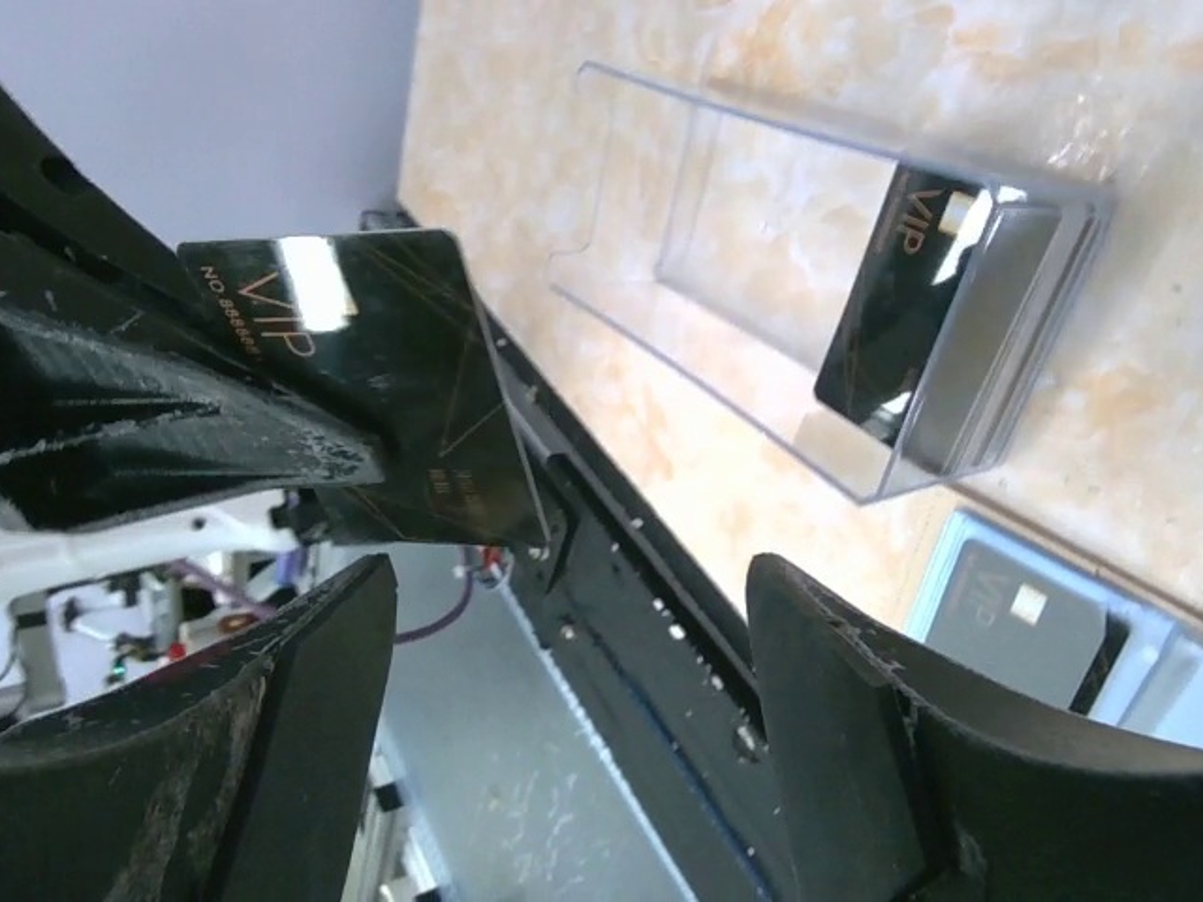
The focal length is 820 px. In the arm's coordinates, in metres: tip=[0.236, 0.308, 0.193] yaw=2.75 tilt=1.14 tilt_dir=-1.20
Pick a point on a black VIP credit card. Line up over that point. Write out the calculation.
Black VIP credit card: pixel (921, 245)
Where the gripper would land: (1063, 478)
Error right in the image: about -0.031 m
Error up in the image: about 0.070 m
Image right, in the arm's axes = (cos(yaw), sin(yaw)) = (cos(2.75), sin(2.75)) = (-0.924, 0.382)
Image up, in the arm's axes = (-sin(yaw), cos(yaw)) = (-0.382, -0.924)
Move = error right * image right + error up * image up = -0.031 * (-0.924, 0.382) + 0.070 * (-0.382, -0.924) = (0.002, -0.077) m
Target = tip + move = (0.236, 0.308) + (0.002, -0.077) = (0.238, 0.231) m
Distance to move = sqrt(0.002^2 + (-0.077)^2) = 0.077 m
Lined up before the move (within 0.02 m)? 0.077 >= 0.02, so no
